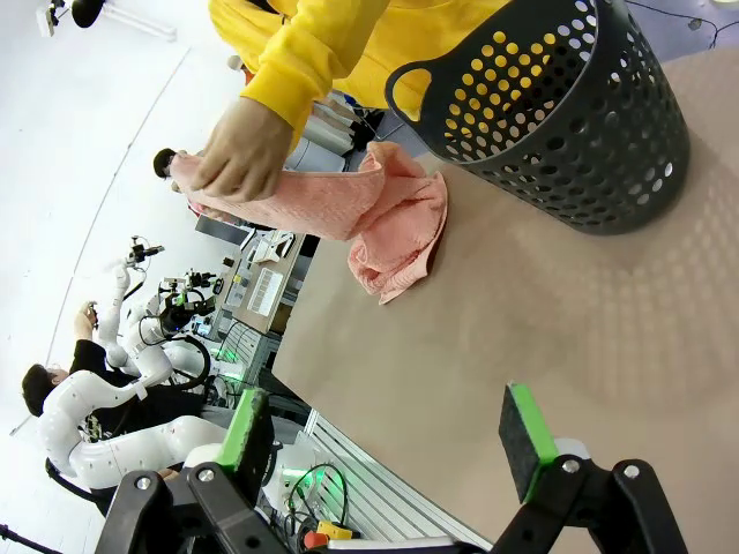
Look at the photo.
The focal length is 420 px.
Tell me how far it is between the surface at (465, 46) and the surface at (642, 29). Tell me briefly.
approx 1913 mm
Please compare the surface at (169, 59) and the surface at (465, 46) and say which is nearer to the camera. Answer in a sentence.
Pretty sure it's the surface at (465, 46).
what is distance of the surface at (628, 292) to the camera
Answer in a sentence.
The depth is 362 mm.
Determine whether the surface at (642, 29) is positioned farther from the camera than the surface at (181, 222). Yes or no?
no
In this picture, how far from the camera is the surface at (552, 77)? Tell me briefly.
Roughly 420 mm.
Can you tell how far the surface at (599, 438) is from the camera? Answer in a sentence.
That's 329 mm.
